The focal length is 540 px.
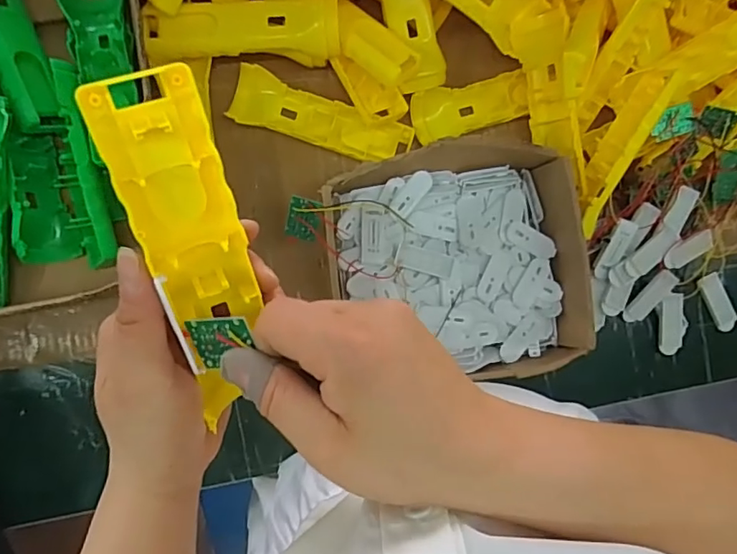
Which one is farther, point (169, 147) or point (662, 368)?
point (662, 368)

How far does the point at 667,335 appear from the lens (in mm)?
524

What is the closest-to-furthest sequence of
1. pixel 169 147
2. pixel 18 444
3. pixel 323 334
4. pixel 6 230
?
pixel 323 334
pixel 169 147
pixel 6 230
pixel 18 444

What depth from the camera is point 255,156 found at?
49.4 cm

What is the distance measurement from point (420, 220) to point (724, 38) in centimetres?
31.0

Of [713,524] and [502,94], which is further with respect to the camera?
[502,94]

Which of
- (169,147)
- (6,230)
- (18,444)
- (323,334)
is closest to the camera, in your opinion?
(323,334)

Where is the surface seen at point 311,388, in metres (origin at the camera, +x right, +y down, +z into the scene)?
(-0.022, 0.043, 0.208)

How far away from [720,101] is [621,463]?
42.5 cm

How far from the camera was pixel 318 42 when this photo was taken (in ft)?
1.516

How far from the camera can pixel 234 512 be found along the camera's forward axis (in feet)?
1.341

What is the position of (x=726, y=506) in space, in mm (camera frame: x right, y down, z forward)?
(148, 94, 223)

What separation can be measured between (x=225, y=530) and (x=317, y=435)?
0.253 metres

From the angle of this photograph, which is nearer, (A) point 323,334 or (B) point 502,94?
(A) point 323,334

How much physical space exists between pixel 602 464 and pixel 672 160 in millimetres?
381

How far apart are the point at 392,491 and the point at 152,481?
0.112m

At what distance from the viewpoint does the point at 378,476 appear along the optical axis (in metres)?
0.202

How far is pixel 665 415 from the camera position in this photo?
88.0 centimetres

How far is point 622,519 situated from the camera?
0.211 m

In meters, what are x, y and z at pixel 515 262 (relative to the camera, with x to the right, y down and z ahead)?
(0.132, -0.013, 0.485)

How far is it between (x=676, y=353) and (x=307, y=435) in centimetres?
45.7

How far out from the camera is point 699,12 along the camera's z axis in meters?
0.493

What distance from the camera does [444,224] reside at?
1.595 ft
